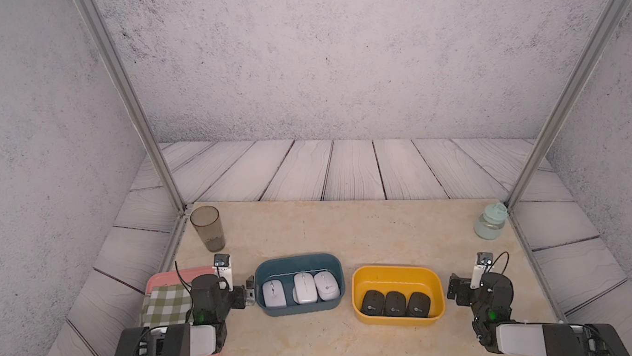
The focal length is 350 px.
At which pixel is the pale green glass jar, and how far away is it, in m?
(488, 226), 1.091 m
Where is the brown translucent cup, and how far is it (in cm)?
(205, 219), 101.3 cm
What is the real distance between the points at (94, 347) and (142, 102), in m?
0.654
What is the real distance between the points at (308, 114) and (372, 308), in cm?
58.4
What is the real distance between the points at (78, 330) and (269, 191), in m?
0.685
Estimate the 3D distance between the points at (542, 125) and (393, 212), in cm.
51.4
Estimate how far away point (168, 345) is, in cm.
49.1
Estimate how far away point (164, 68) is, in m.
0.917
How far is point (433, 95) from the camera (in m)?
0.979
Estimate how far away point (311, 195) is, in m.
1.254
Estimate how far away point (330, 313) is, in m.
0.970
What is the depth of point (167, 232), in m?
1.211
